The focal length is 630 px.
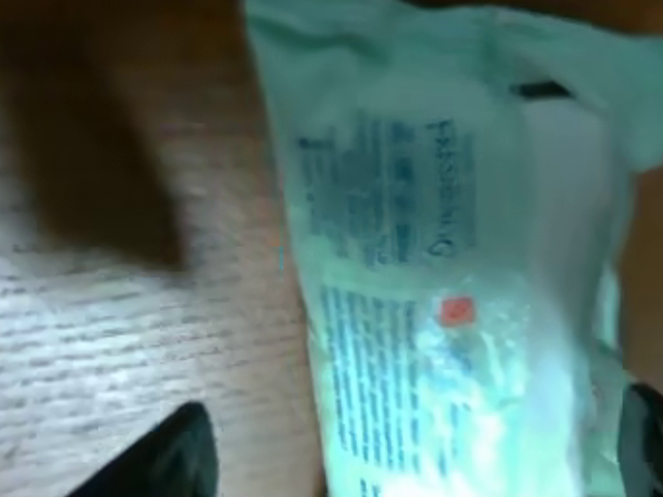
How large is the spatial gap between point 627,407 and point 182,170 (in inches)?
3.06

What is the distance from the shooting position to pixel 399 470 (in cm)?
12.4

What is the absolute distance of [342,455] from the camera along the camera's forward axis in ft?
0.411

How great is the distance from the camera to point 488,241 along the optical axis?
104mm

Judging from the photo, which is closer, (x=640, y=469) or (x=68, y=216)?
(x=640, y=469)

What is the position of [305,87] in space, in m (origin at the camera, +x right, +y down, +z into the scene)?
(-0.004, -0.025, 0.097)

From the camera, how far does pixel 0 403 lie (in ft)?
0.376

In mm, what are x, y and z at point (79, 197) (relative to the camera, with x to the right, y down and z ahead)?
(-39, -8, 102)

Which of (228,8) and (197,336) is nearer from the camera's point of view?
(228,8)

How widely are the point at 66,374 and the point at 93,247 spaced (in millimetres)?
25

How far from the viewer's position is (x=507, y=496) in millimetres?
126

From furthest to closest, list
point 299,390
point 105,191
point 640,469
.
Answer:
point 299,390 > point 105,191 > point 640,469

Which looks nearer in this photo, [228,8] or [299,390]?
[228,8]

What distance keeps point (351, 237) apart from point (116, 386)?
0.053 metres

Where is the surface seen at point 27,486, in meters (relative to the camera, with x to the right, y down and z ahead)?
(-0.055, 0.044, 0.124)

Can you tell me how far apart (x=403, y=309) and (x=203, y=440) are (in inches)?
1.49

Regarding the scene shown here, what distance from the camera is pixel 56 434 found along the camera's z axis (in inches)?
4.75

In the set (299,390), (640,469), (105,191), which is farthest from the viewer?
(299,390)

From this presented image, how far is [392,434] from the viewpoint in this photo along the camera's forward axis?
0.120m

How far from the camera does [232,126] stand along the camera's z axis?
104 millimetres

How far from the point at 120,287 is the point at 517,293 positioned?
6.9 cm

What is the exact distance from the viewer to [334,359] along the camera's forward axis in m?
0.115
